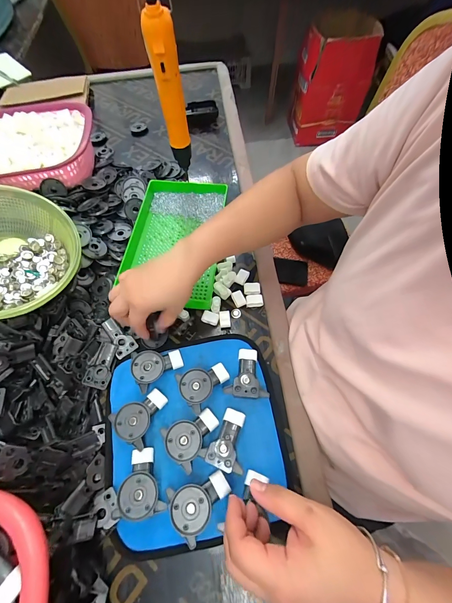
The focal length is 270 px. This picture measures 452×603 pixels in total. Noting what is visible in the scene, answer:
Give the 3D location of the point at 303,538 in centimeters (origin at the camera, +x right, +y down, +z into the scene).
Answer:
(5.8, 17.9, 21.0)

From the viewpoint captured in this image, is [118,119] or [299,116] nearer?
[118,119]

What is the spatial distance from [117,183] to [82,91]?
1.256 feet

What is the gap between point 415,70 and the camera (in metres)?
0.63

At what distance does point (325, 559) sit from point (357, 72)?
179.8cm

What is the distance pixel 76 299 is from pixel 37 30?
119.7cm

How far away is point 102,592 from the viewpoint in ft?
0.90

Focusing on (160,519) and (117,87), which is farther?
(117,87)

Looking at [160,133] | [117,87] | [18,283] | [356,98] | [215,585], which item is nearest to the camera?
[215,585]

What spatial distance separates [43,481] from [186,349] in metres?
0.21

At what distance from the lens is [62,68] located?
1.11m

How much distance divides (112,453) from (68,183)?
0.47 metres

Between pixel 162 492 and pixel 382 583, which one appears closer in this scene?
pixel 382 583

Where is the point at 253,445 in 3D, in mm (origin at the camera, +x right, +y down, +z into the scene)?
(33, 172, 331)

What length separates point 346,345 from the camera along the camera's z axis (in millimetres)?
272

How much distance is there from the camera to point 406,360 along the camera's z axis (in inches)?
8.92

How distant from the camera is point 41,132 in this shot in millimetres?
532

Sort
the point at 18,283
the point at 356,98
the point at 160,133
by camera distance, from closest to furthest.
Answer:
the point at 18,283
the point at 160,133
the point at 356,98

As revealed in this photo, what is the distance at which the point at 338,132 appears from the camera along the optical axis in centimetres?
157.2

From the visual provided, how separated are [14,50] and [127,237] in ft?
3.19

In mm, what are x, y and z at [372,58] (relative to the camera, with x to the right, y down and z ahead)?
(697, -1156, 1277)

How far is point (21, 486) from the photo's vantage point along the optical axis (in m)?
0.29

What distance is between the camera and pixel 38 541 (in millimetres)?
207
